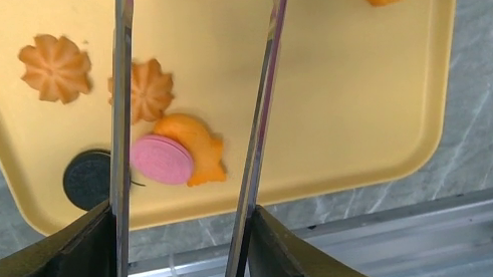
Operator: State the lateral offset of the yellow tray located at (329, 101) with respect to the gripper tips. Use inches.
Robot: 4 in to the right
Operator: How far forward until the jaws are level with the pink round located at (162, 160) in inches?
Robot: Approx. 3 in
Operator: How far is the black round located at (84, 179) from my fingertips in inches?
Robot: Approx. 6 in
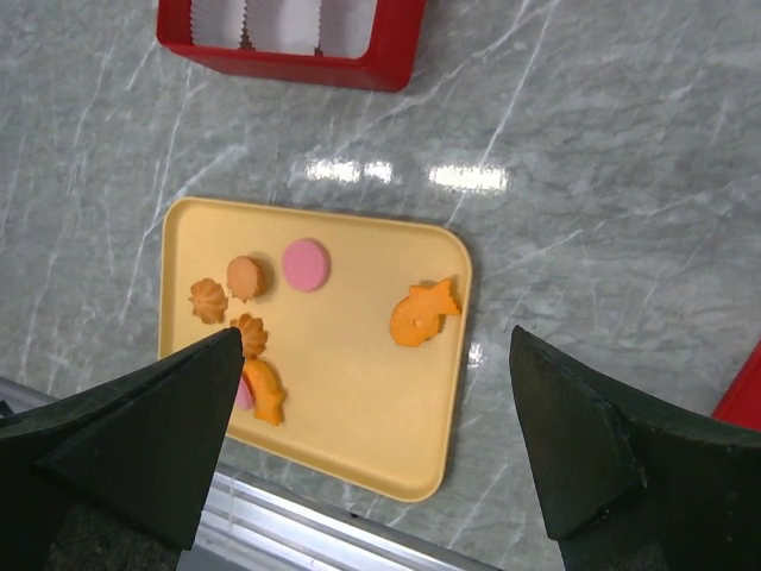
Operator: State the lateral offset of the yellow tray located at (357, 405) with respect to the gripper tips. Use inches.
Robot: 1 in to the left
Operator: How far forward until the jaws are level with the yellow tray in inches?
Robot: Approx. 4 in
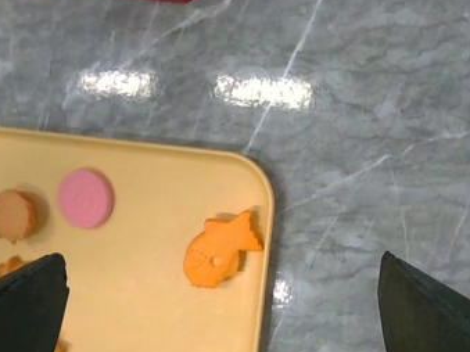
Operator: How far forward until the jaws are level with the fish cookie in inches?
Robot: Approx. 5 in
